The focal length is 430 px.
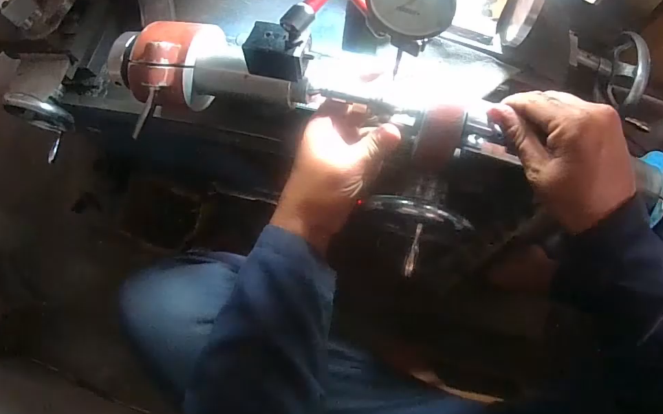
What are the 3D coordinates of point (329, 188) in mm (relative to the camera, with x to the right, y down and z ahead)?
(-2, -15, 339)

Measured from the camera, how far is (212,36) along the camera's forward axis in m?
0.35

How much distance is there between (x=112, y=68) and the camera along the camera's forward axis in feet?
1.15

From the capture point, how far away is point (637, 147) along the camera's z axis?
3.312 ft

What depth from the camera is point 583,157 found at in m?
0.23

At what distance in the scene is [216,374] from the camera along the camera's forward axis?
1.063 feet

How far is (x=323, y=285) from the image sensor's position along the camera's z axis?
0.37 metres

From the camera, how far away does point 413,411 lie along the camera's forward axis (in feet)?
1.44

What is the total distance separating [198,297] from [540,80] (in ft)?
1.50

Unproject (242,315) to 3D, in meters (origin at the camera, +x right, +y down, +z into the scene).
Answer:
(-0.074, 0.087, 0.333)

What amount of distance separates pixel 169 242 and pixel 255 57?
0.67 m

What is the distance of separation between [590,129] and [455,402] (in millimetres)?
355

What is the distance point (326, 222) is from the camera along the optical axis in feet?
1.18

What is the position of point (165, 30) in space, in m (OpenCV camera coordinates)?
(-0.149, -0.159, 0.334)

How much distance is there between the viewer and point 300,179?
1.143 feet

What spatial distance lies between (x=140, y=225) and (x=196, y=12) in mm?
552
